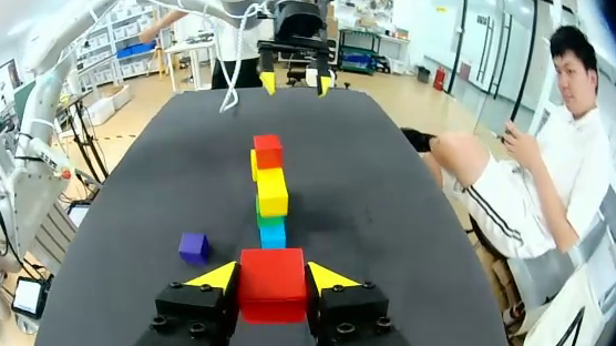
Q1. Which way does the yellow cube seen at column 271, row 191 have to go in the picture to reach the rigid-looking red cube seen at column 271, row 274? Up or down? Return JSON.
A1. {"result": "down"}

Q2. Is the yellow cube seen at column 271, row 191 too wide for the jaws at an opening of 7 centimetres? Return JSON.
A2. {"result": false}

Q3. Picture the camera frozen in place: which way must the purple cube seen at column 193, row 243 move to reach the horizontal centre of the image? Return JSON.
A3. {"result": "right"}

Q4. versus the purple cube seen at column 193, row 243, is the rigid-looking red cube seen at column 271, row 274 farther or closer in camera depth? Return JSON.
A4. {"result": "closer"}

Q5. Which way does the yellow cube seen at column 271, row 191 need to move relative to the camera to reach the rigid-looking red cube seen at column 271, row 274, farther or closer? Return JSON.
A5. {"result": "closer"}

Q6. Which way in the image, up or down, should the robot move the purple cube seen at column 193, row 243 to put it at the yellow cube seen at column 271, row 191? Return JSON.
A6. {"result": "up"}

